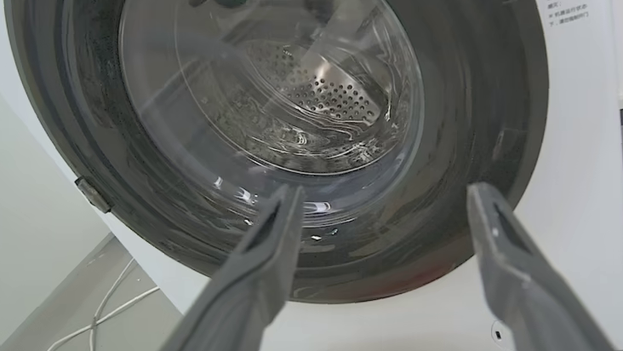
The distance separating the surface at x=2, y=264 and the surface at x=295, y=350 is roughly 38.3 inches.
Judging by eye, the surface at x=2, y=264 is 49.2 inches from the camera.
The surface at x=295, y=350 sits 27.3 inches from the camera.
The surface at x=39, y=207 sits 52.8 inches from the camera.
Given the surface at x=71, y=146 and the surface at x=589, y=227, the farther one from the lens is the surface at x=71, y=146.
The surface at x=233, y=302 sits 3.4 inches from the camera.
In this image, the depth of the surface at x=60, y=58 is roughly 17.2 inches.
